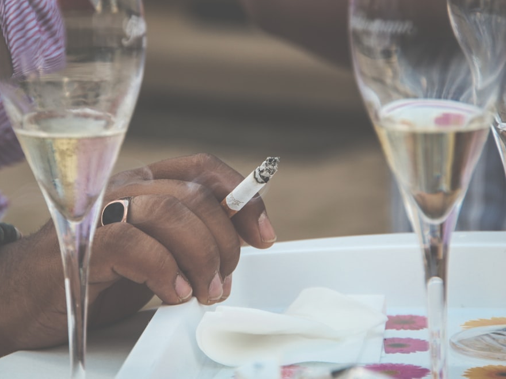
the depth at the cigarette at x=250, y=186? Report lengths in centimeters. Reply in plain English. Seen from the camera, the cigarette at x=250, y=186 lies at a depth of 63.5 centimeters.
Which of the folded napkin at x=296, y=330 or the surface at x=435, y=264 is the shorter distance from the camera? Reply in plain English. Between the folded napkin at x=296, y=330 and the surface at x=435, y=264, the one that comes first in depth is the surface at x=435, y=264.
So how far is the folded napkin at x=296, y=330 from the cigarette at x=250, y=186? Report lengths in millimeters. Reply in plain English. Between the folded napkin at x=296, y=330 and the cigarette at x=250, y=186, the distance is 79 millimeters.
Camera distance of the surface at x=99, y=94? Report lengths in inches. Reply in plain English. The surface at x=99, y=94 appears at a camera distance of 19.9 inches.
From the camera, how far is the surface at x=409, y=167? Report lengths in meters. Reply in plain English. Looking through the camera, the surface at x=409, y=167 is about 0.495 meters away.
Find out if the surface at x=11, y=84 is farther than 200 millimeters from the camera Yep
